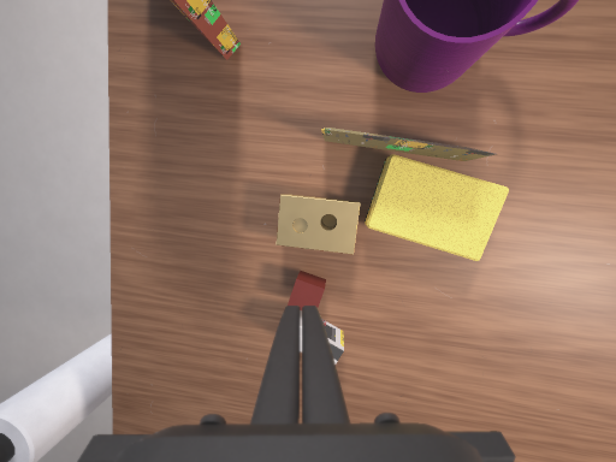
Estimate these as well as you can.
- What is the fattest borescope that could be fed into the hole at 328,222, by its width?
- 15 mm
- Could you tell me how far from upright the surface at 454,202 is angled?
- 90 deg
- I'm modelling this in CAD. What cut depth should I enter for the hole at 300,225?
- 3 mm
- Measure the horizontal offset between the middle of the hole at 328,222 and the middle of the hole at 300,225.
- 26 mm
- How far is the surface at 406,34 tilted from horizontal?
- 90 deg
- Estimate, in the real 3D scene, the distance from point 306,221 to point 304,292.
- 68 mm
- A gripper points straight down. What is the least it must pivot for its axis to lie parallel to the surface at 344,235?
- 90 deg
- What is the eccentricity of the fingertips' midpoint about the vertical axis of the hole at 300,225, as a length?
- 26 mm
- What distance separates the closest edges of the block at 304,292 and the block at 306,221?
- 30 mm
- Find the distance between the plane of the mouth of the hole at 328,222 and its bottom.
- 27 mm
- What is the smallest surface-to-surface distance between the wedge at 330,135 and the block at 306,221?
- 52 mm
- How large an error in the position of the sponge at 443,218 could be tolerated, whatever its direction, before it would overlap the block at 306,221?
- 9 mm
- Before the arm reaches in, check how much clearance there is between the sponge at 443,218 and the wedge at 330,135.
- 6 mm
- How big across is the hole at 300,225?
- 14 mm
